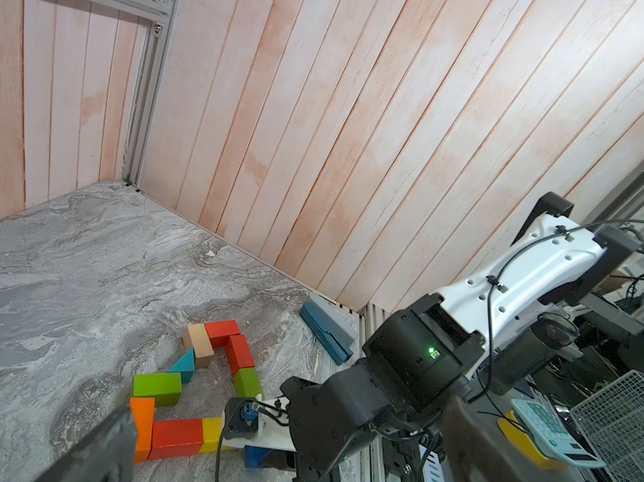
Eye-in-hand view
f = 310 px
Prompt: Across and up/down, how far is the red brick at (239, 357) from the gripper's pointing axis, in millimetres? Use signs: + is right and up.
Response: [-79, -302]

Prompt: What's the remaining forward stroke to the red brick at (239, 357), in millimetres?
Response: 305

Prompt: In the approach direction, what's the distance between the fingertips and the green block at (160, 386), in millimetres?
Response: 220

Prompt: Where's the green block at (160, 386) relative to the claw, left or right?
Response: left

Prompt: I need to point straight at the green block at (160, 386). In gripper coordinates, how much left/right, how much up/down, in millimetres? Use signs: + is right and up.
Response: [-170, -261]

